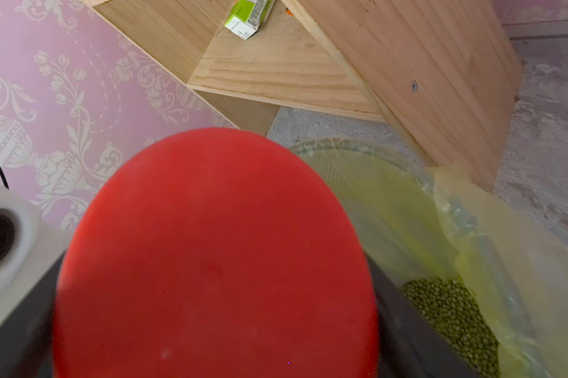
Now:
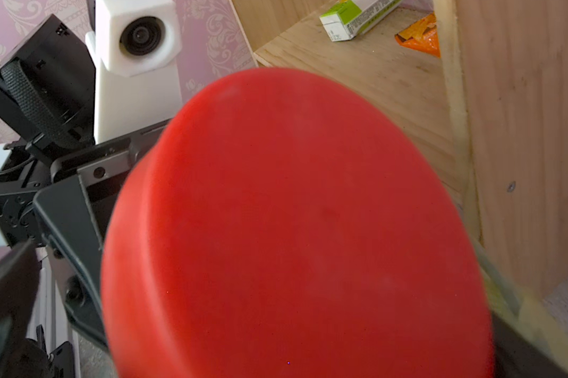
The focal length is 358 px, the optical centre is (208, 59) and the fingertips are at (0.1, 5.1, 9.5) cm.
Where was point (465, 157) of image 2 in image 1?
[362, 84]
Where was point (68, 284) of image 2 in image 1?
out of view
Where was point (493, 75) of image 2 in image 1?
[343, 10]
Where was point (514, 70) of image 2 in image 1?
out of view
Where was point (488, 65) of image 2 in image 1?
[333, 5]
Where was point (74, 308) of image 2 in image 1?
out of view
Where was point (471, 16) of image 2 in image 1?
out of view
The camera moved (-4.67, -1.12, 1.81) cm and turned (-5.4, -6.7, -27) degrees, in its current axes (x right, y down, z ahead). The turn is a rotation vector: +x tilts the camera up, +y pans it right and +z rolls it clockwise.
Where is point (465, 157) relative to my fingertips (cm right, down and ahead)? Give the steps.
In image 1: (362, 84)
Lens distortion: small
Corrected for the turn = (362, 84) rotated by (5.4, 6.7, 27) degrees = (389, 132)
Disparity in x = 389 − 465 = -76 px
Pixels from centre = 389 − 208 = 181 px
Depth = (focal length × move right − pixels from centre × move ahead) / disparity = (358 × (-4.67) − 181 × 1.81) / (-76) = (-1671.86 − 327.61) / (-76) = -1999.47 / (-76) = 26.3 cm
Right of the camera ≈ 18.9 cm
Down from the camera ≈ 6.8 cm
From the fingertips = (right, down, depth) − fingertips = (18.9, 6.8, 26.3) − (0.1, 5.1, 9.5) = (18.8, 1.7, 16.8) cm
Is that point where the fingertips would close? no
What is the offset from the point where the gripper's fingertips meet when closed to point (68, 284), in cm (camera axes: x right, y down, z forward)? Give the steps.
In image 1: out of view, so can't triangulate
Estimated depth ≈ 15.9 cm
Right of the camera ≈ -6.2 cm
Down from the camera ≈ 9.4 cm
From the fingertips = (right, down, depth) − fingertips = (-6.2, 9.4, 15.9) − (0.1, 5.1, 9.5) = (-6.3, 4.3, 6.4) cm
Is that point where the fingertips would close? no
